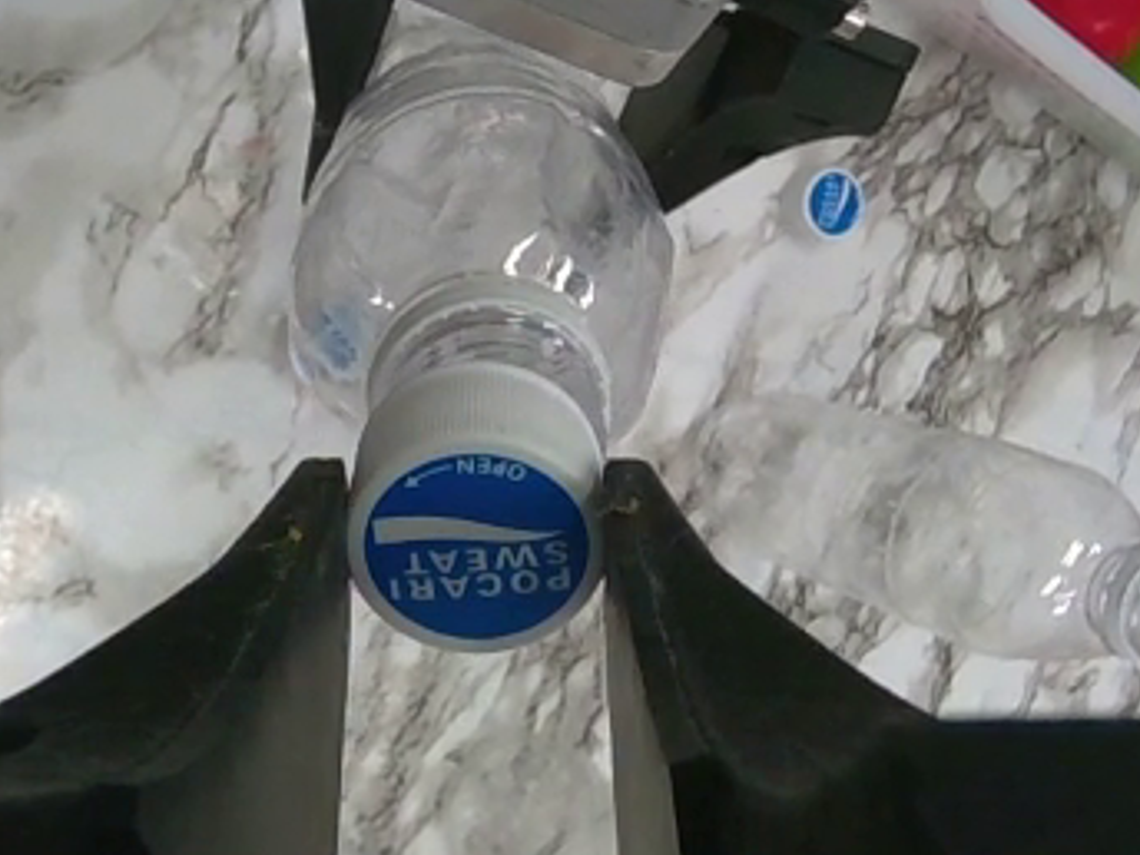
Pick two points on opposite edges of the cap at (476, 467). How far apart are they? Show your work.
Real size ≈ 3.2 cm
Edge pixels: (471, 651), (480, 362)
Size in pixels = √((480 − 471)² + (651 − 362)²) = 289 px
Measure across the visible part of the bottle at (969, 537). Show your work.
Real size ≈ 6.0 cm
Edge pixels: (939, 632), (999, 443)
Size in pixels = √((999 − 939)² + (632 − 443)²) = 198 px
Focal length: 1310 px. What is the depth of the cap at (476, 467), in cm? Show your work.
Depth = focal length × real size / size in pixels = 1310 × 3.2 / 289 = 14.5 cm
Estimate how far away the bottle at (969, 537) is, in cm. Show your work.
Depth = focal length × real size / size in pixels = 1310 × 6.0 / 198 = 39.7 cm
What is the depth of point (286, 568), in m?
0.11
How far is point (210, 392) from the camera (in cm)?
43.0
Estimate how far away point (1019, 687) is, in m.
0.59
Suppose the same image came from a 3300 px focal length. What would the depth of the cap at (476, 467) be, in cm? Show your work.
Depth = focal length × real size / size in pixels = 3300 × 3.2 / 289 = 36.5 cm
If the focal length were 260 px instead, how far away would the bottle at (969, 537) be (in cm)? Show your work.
Depth = focal length × real size / size in pixels = 260 × 6.0 / 198 = 7.9 cm
